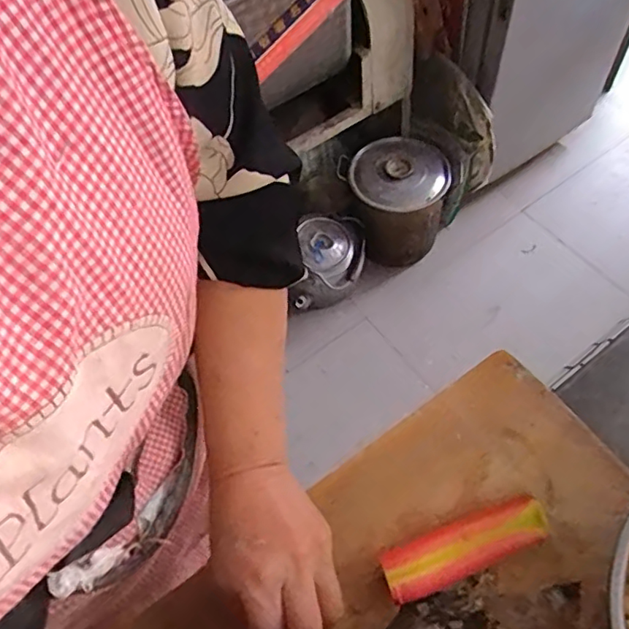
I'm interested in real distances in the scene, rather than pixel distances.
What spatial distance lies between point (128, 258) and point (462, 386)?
35.2 centimetres

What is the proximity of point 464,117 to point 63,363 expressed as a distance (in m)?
1.411

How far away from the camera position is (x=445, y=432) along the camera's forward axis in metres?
0.477

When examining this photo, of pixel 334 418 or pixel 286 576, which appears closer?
pixel 286 576

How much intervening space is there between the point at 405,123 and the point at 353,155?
0.165m

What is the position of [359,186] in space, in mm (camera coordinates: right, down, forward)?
(120, -337, 1452)

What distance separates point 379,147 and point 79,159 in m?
1.346

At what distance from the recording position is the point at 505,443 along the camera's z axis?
0.466 m

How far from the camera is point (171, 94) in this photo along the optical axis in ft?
0.752

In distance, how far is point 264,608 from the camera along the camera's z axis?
343 millimetres

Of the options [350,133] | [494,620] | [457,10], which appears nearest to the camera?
[494,620]

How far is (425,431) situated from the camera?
47.9 cm

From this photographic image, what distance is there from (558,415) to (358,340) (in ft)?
3.384

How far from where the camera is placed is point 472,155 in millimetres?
1462

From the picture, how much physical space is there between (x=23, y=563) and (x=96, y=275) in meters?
0.118

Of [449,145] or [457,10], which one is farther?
[449,145]

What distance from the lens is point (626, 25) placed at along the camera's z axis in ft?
4.913

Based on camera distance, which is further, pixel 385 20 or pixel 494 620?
pixel 385 20

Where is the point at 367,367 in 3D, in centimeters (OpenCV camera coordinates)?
(14.4, 14.1, 148.4)

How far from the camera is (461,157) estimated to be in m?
1.483

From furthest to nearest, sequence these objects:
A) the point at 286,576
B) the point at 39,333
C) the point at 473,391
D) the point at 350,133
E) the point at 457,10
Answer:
the point at 350,133, the point at 457,10, the point at 473,391, the point at 286,576, the point at 39,333

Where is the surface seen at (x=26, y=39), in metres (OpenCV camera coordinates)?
(-0.091, -0.087, 0.179)

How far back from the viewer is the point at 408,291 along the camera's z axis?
1613 mm
